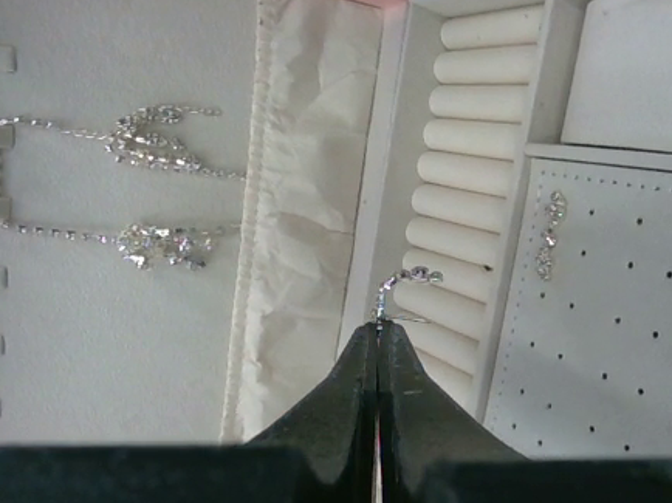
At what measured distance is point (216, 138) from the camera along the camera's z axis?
244 millimetres

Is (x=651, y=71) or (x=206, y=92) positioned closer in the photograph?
(x=651, y=71)

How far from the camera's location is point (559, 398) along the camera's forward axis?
0.18m

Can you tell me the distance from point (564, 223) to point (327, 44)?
4.91 inches

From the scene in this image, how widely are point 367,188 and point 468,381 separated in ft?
0.30

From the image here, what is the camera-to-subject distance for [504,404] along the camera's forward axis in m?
0.20

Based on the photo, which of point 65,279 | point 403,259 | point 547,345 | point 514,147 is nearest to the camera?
point 547,345

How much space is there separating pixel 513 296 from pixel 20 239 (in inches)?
6.86

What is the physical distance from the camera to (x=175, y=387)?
0.26 m

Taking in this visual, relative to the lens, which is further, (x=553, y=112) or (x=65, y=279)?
(x=65, y=279)

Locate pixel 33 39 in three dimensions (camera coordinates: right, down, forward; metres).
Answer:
(-0.102, -0.072, 0.215)

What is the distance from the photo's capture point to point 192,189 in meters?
0.24

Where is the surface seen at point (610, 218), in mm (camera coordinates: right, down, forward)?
(78, -9, 167)

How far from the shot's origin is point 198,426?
26.4 centimetres

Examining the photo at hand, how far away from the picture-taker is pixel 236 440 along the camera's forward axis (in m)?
0.27

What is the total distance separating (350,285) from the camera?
0.26m

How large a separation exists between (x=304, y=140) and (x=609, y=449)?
0.16 metres

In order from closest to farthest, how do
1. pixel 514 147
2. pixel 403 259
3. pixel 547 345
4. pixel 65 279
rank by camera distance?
pixel 547 345
pixel 514 147
pixel 65 279
pixel 403 259

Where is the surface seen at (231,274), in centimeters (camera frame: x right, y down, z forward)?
(-4.3, 1.0, 25.5)

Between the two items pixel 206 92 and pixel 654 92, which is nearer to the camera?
pixel 654 92

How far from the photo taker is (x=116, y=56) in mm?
226

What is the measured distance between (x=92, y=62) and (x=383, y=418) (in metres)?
0.19

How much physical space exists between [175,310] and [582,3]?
0.611 feet
